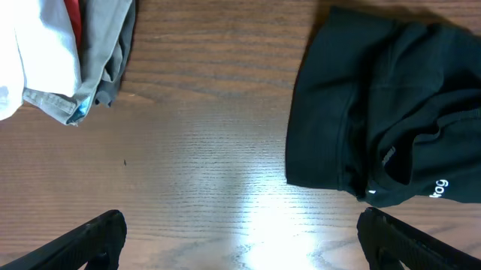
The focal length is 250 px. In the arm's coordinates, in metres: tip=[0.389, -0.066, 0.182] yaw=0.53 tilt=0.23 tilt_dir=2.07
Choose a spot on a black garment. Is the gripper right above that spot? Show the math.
Black garment: at (385, 130)
Going straight down, the gripper lands at: (240, 127)
Offset right in the picture ≈ 0.139 m
Offset up in the picture ≈ 0.009 m
Picture right, in the arm's axes = (cos(yaw), sin(yaw)) = (cos(0.53), sin(0.53)) = (0.863, 0.506)
Picture up, in the arm's axes = (-sin(yaw), cos(yaw)) = (-0.506, 0.863)
Move = offset right * picture right + offset up * picture up = 0.139 * (0.863, 0.506) + 0.009 * (-0.506, 0.863) = (0.115, 0.078) m
Target = tip + move = (0.389, -0.066) + (0.115, 0.078) = (0.504, 0.012) m
Distance to move = sqrt(0.115^2 + 0.078^2) = 0.139 m
Lined up (within 0.02 m)? 0.139 >= 0.02, so no
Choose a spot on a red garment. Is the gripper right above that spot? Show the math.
Red garment: at (76, 27)
Going straight down, the gripper lands at: (240, 127)
Offset right in the picture ≈ -0.140 m
Offset up in the picture ≈ 0.096 m
Picture right, in the arm's axes = (cos(yaw), sin(yaw)) = (cos(0.53), sin(0.53)) = (0.863, 0.506)
Picture up, in the arm's axes = (-sin(yaw), cos(yaw)) = (-0.506, 0.863)
Move = offset right * picture right + offset up * picture up = -0.140 * (0.863, 0.506) + 0.096 * (-0.506, 0.863) = (-0.169, 0.012) m
Target = tip + move = (0.389, -0.066) + (-0.169, 0.012) = (0.220, -0.054) m
Distance to move = sqrt((-0.169)^2 + 0.012^2) = 0.169 m
Lined up (within 0.02 m)? 0.169 >= 0.02, so no
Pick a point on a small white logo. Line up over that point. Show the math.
Small white logo: at (441, 183)
Going straight down, the gripper lands at: (240, 127)
Offset right in the picture ≈ 0.228 m
Offset up in the picture ≈ -0.056 m
Picture right, in the arm's axes = (cos(yaw), sin(yaw)) = (cos(0.53), sin(0.53)) = (0.863, 0.506)
Picture up, in the arm's axes = (-sin(yaw), cos(yaw)) = (-0.506, 0.863)
Move = offset right * picture right + offset up * picture up = 0.228 * (0.863, 0.506) + (-0.056) * (-0.506, 0.863) = (0.225, 0.067) m
Target = tip + move = (0.389, -0.066) + (0.225, 0.067) = (0.614, 0.001) m
Distance to move = sqrt(0.225^2 + 0.067^2) = 0.235 m
Lined up before the move (within 0.02 m)? 0.235 >= 0.02, so no
